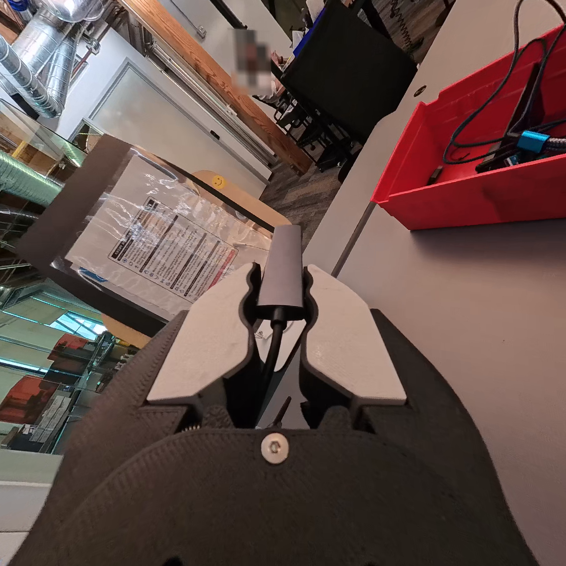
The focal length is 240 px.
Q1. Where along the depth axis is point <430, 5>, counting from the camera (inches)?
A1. ~104.5 inches

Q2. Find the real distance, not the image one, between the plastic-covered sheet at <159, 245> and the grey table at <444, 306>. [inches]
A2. ~18.0 inches

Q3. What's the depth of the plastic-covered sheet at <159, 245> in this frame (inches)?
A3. ~16.4 inches

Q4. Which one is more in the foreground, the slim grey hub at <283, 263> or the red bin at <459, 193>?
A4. The slim grey hub

